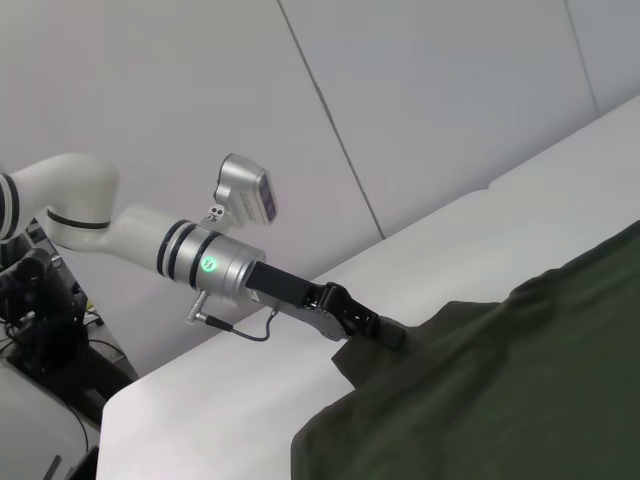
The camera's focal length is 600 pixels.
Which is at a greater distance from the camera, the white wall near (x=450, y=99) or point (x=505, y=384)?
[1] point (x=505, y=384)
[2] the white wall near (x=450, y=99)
[2] the white wall near (x=450, y=99)
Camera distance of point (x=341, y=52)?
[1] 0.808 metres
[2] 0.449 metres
[1] 0.808 metres
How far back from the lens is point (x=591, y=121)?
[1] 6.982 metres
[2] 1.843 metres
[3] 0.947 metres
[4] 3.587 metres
[3] 0.947 metres
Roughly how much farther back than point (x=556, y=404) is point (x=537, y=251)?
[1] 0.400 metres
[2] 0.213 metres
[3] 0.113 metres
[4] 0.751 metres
[2] 0.213 metres
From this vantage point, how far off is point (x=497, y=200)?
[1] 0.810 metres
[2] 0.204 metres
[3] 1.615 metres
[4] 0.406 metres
[1] 0.810 metres
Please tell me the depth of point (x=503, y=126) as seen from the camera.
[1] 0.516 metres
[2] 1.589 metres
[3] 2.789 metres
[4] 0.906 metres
[4] 0.906 metres
